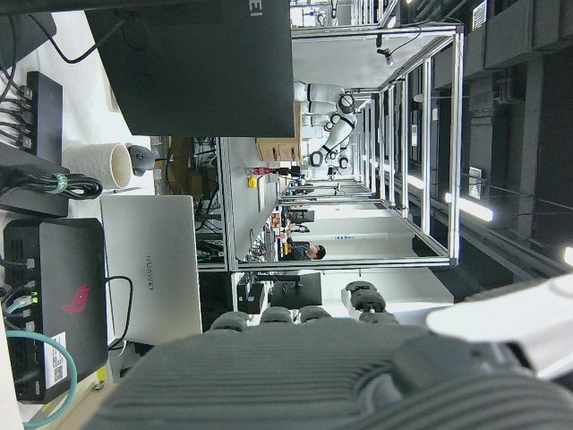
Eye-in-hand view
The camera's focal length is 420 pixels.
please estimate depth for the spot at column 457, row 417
Roughly 6.3 cm
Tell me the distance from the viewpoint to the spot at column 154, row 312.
Roughly 86.7 cm
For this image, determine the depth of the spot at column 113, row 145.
Roughly 69.9 cm
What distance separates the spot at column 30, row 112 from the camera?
Roughly 64.3 cm
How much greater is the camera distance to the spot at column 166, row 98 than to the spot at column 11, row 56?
Roughly 15.8 cm
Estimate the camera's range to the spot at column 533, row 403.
Roughly 6.5 cm
